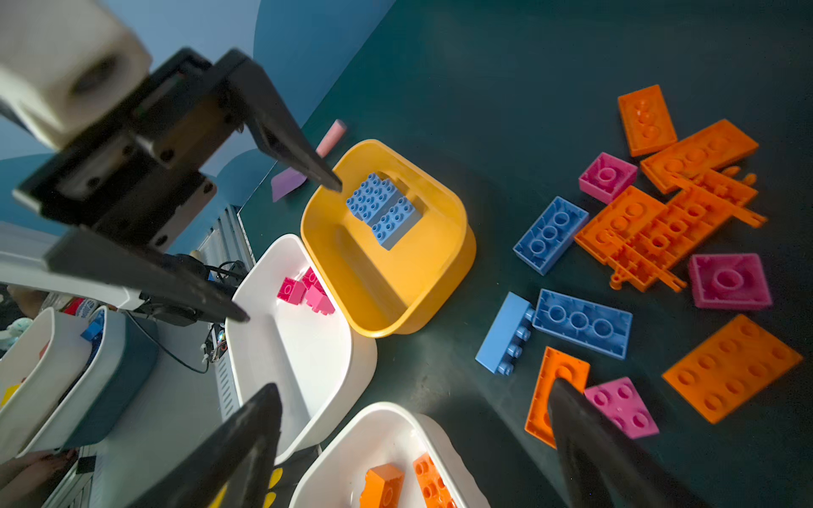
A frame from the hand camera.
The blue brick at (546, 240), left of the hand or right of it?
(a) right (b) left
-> (a)
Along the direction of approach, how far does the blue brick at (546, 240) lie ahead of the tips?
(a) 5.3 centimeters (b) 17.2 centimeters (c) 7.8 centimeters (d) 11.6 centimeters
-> (b)
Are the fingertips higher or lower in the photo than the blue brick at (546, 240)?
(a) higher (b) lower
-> (b)
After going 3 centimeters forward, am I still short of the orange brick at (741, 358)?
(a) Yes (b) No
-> (a)
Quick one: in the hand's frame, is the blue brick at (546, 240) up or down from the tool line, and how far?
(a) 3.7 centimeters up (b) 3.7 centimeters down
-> (b)
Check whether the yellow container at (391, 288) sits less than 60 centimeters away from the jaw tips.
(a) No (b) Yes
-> (b)
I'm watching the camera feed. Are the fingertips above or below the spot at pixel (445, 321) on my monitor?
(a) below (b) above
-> (a)
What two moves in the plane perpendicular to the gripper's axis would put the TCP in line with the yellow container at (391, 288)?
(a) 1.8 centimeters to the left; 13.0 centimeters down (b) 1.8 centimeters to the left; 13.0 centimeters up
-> (a)
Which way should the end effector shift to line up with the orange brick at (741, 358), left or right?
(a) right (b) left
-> (a)
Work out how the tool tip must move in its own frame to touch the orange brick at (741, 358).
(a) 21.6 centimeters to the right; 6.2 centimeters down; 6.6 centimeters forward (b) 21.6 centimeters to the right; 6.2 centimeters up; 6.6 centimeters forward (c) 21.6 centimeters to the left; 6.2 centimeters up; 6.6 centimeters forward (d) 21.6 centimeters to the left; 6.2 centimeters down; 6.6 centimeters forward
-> (a)
